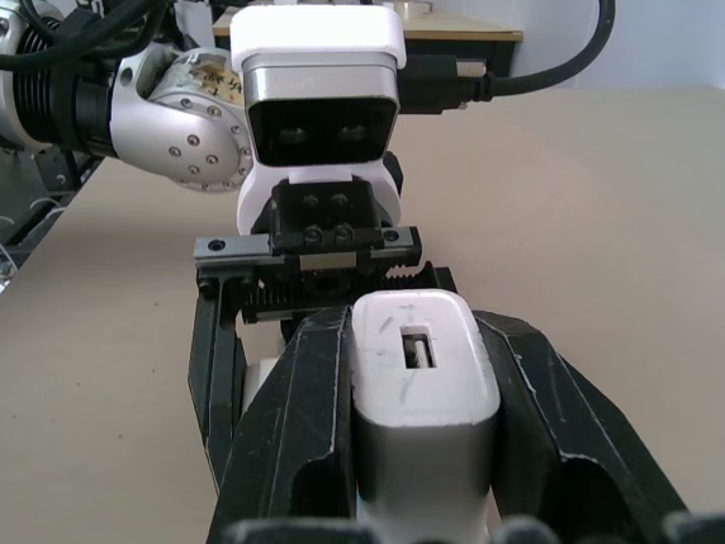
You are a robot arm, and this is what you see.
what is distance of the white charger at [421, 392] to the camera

0.074m.

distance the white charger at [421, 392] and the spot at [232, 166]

0.200m.

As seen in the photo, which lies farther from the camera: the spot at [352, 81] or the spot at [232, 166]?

The spot at [232, 166].

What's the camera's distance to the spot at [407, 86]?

0.156m.

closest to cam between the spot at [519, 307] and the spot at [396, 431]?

The spot at [396, 431].

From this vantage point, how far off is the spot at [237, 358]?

0.148m.

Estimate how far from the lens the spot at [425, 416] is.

0.070m.

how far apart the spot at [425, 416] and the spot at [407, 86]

0.116m.

